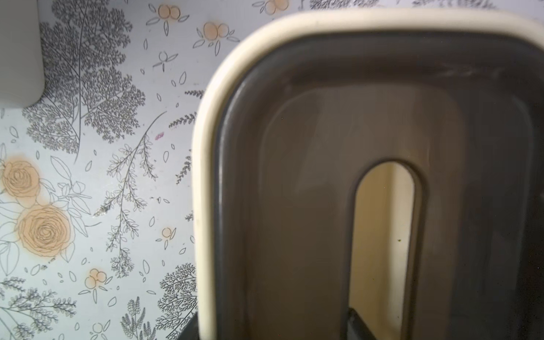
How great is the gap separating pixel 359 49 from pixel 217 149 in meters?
0.05

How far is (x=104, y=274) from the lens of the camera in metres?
0.20

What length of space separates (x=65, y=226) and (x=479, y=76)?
26.6 centimetres

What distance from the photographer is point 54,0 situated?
0.630 ft

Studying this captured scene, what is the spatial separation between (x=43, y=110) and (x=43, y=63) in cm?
3.3

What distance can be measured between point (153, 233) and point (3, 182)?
0.386 ft

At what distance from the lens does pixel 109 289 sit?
0.658 feet

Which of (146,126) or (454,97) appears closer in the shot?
(454,97)

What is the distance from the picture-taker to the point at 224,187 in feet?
0.23

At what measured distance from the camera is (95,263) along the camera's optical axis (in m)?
0.20

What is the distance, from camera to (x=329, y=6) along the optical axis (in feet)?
0.69

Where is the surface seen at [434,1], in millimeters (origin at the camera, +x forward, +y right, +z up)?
(219, 140, 134)

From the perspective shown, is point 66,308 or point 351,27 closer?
point 351,27

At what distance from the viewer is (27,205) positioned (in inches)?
7.62

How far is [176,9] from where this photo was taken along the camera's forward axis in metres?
0.20

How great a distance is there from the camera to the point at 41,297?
196 millimetres

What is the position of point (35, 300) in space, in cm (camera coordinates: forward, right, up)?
(19.6, -19.2, -9.9)

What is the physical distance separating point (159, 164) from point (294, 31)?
17.0cm

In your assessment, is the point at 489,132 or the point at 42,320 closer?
the point at 489,132

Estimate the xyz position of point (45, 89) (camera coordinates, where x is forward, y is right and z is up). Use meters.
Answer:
(0.192, -0.173, 0.056)

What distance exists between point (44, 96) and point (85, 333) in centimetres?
18.1
